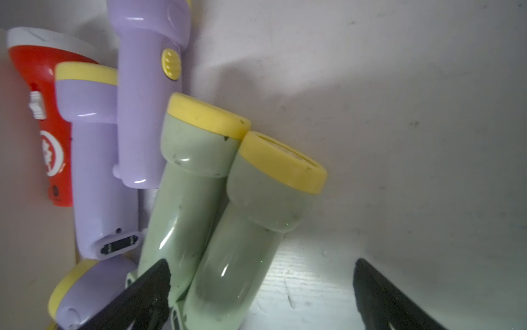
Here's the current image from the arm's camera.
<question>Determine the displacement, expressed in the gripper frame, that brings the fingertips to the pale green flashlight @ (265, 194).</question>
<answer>right 0.1 centimeters, up 4.2 centimeters and forward 0.1 centimeters</answer>
